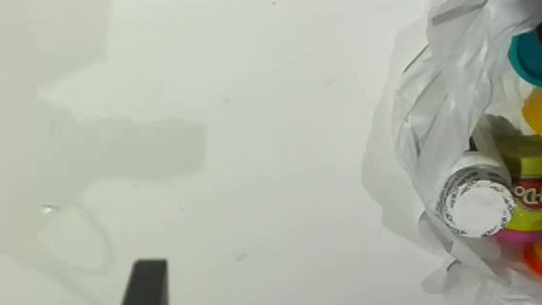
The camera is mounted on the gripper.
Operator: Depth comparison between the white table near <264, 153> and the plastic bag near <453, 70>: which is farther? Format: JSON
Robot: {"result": "white table"}
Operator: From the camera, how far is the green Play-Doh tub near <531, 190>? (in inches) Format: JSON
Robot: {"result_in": 18.2}
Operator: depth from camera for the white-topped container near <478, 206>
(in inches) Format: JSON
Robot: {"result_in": 16.3}
